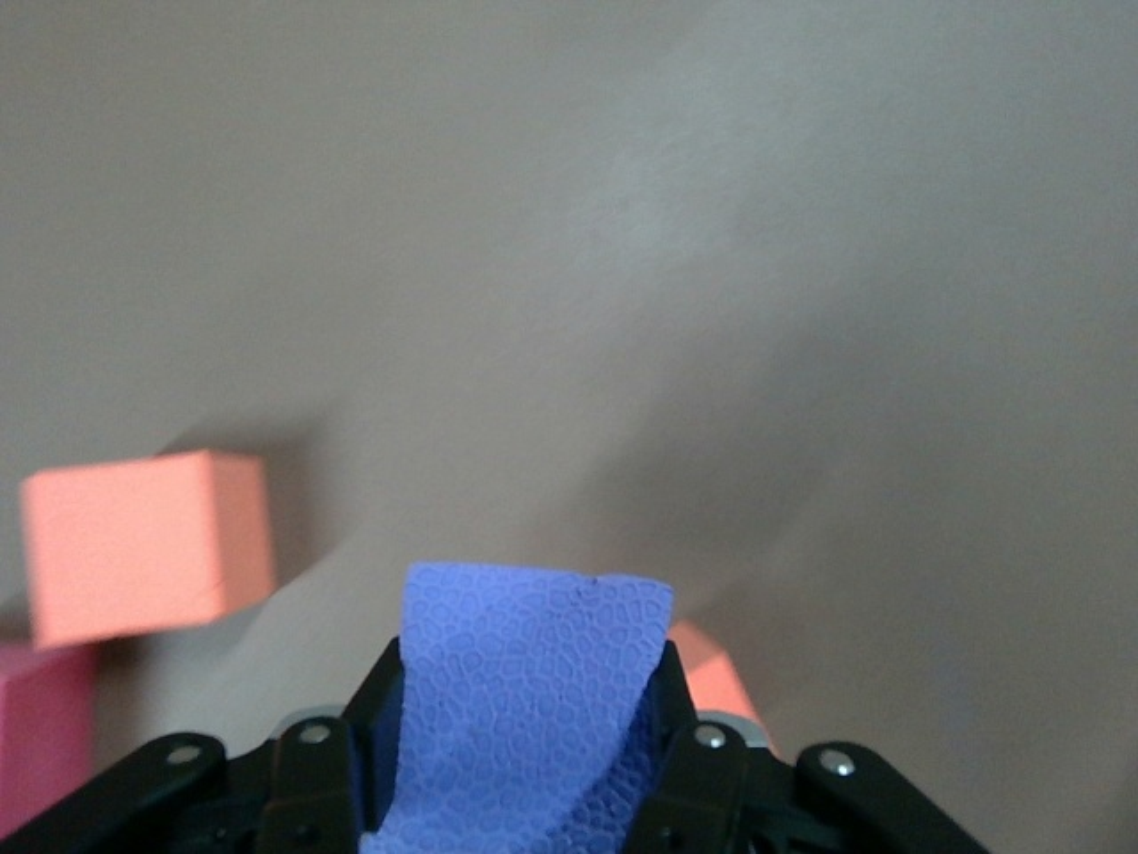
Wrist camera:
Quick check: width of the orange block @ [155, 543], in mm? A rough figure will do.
Best guess: 59 millimeters.
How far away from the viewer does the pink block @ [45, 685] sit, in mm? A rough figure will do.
261 millimeters or so.
